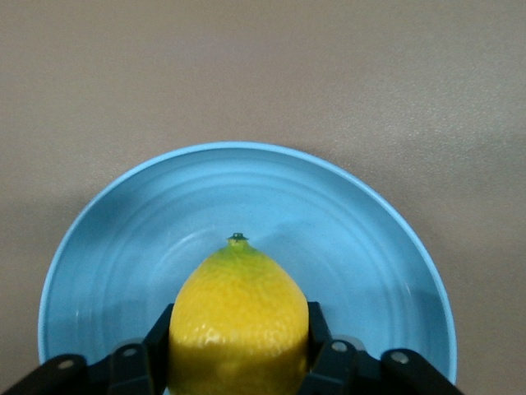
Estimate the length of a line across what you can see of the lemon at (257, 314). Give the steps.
True span: about 5.3 cm
Edge pixels: (172, 314), (307, 314)
Span in pixels = 307 - 172 = 135 px
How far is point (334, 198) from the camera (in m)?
0.150
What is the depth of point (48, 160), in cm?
18.0
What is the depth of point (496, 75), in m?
0.153
